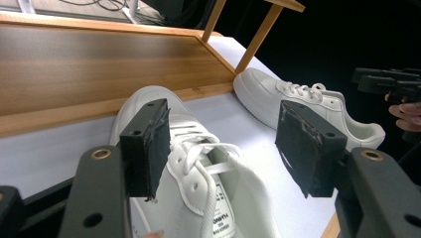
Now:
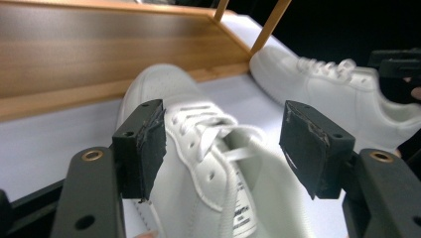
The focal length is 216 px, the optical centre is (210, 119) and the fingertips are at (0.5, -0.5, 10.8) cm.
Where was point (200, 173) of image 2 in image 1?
[185, 184]
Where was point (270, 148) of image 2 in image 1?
[246, 163]
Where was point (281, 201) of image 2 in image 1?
[255, 209]
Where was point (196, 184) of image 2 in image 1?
[182, 194]
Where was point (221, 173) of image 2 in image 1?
[204, 184]
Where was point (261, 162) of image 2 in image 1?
[239, 175]
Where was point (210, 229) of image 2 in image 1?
[193, 231]
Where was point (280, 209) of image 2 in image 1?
[254, 216]
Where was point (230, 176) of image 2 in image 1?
[211, 186]
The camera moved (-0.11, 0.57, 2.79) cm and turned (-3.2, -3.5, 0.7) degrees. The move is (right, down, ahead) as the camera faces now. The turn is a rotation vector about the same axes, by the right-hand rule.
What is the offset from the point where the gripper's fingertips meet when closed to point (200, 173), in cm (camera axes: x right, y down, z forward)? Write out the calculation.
In image 1: (185, 184)
Lens distortion: small
Corrected for the turn = (185, 184) rotated by (3.2, 3.5, -0.7) degrees = (199, 171)
Parallax in y = 171 − 173 = -2 px, too small to triangulate
Depth ≈ 12.3 cm
Right of the camera = (x − centre x) × depth ÷ focal length = (200 − 210) × 12.3 ÷ 216 = -0.6 cm
Down from the camera = (y − centre y) × depth ÷ focal length = (173 − 119) × 12.3 ÷ 216 = 3.1 cm
From the fingertips = (right, down, depth) − fingertips = (-0.6, 3.1, 12.3) − (0.5, -0.5, 10.8) = (-1.1, 3.6, 1.5) cm
Between the fingers? no
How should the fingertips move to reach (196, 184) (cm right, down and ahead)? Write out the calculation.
In image 1: (182, 194)
Lens distortion: small
Corrected for the turn = (182, 194) rotated by (3.2, 3.5, -0.7) degrees = (197, 181)
Parallax in y = 181 − 184 = -3 px, too small to triangulate
Depth ≈ 12.1 cm
Right of the camera = (x − centre x) × depth ÷ focal length = (196 − 210) × 12.1 ÷ 216 = -0.8 cm
Down from the camera = (y − centre y) × depth ÷ focal length = (184 − 119) × 12.1 ÷ 216 = 3.6 cm
From the fingertips = (right, down, depth) − fingertips = (-0.8, 3.6, 12.1) − (0.5, -0.5, 10.8) = (-1.3, 4.1, 1.3) cm
Between the fingers? no
